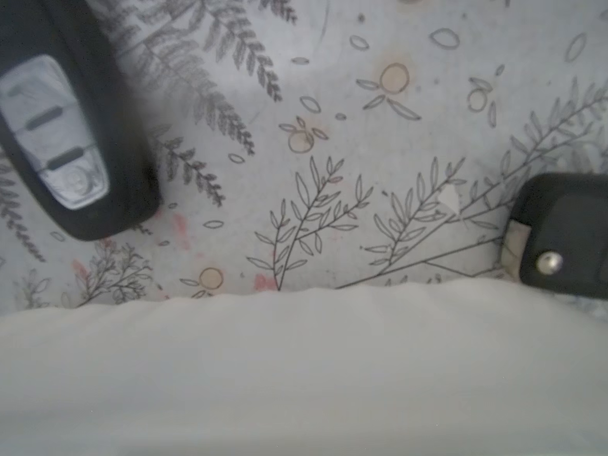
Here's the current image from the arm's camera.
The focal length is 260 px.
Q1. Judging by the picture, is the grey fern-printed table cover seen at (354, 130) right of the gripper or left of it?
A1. Right.

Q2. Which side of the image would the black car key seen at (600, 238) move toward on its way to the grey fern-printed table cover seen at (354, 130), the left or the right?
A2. Left.

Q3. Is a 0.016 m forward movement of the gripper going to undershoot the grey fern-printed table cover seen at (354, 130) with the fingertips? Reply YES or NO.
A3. YES.

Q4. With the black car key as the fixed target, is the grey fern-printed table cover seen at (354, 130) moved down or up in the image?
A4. Down.

